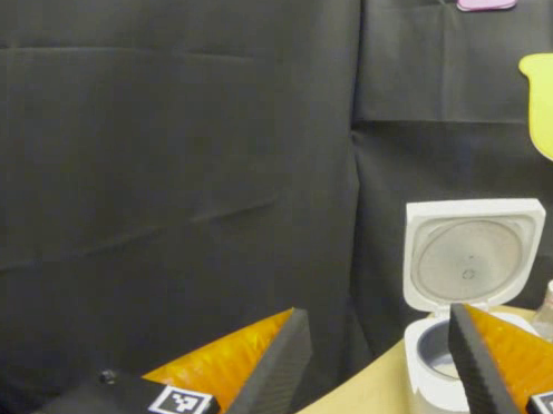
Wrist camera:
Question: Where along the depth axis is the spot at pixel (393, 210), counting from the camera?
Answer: 111.9 cm

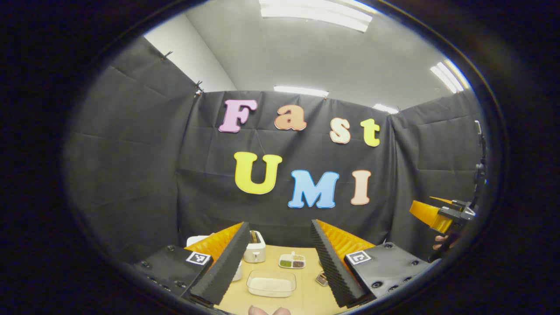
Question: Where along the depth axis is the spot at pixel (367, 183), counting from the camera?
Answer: 101.5 cm

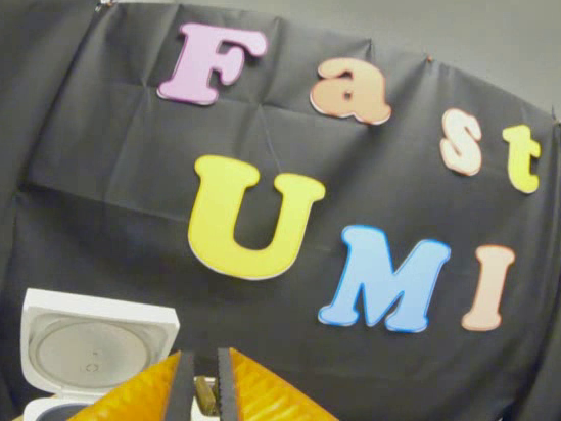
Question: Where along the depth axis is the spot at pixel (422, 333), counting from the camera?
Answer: 91.4 cm

